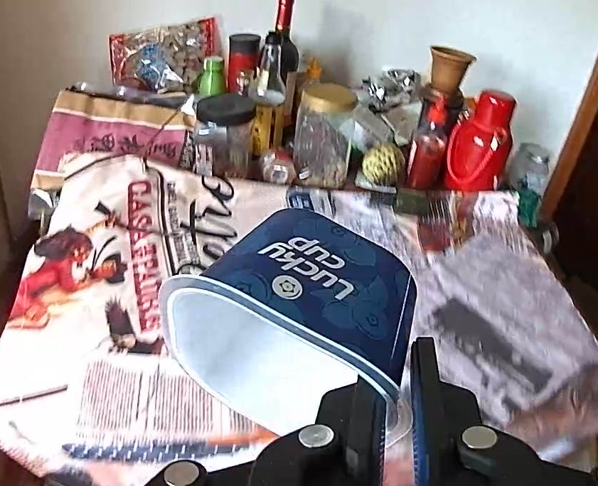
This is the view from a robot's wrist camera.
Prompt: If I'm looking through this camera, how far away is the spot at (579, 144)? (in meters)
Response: 0.993 m

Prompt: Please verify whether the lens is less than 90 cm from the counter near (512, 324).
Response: yes

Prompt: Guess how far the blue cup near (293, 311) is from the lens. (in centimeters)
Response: 10.3 cm

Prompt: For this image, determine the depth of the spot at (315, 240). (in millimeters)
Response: 128 mm

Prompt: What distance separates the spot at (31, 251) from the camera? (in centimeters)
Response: 52.4 cm

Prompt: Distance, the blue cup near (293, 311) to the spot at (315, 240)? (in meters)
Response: 0.031 m

